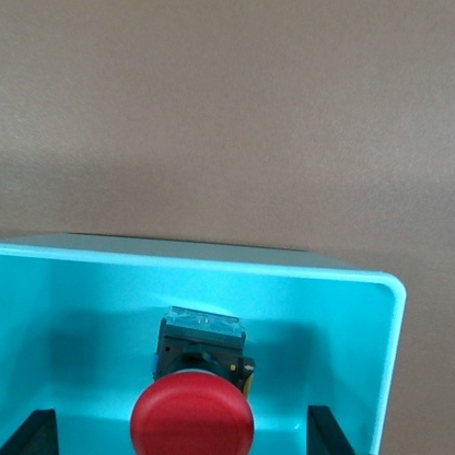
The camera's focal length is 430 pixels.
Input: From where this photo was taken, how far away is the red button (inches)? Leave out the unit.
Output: 4.9
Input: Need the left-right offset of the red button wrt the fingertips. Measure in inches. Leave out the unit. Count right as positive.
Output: 0.2
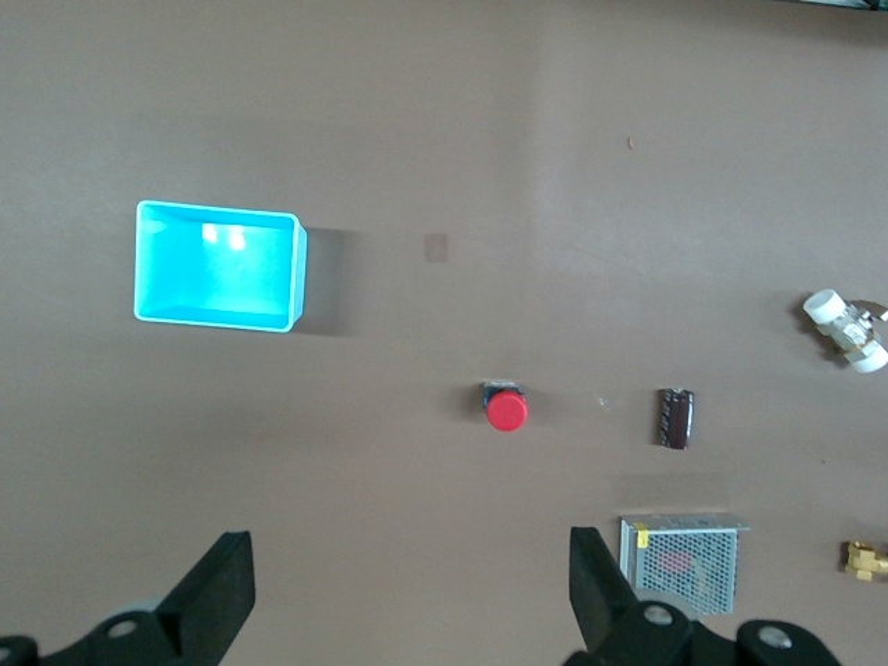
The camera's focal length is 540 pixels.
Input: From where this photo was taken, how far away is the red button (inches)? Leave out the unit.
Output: 19.9
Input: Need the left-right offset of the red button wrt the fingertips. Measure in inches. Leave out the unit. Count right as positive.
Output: 2.6
